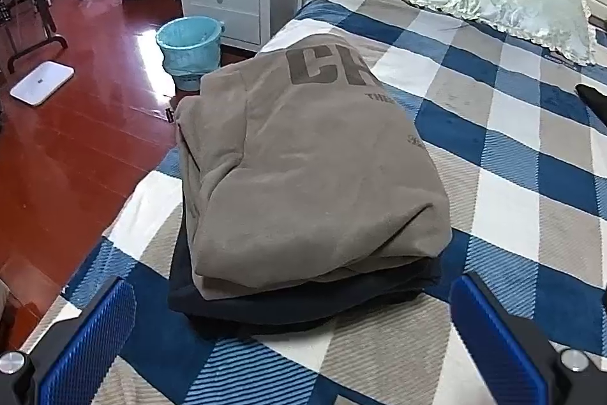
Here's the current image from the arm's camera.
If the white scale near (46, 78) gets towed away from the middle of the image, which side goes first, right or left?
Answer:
left
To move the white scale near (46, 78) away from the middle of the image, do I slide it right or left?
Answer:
left
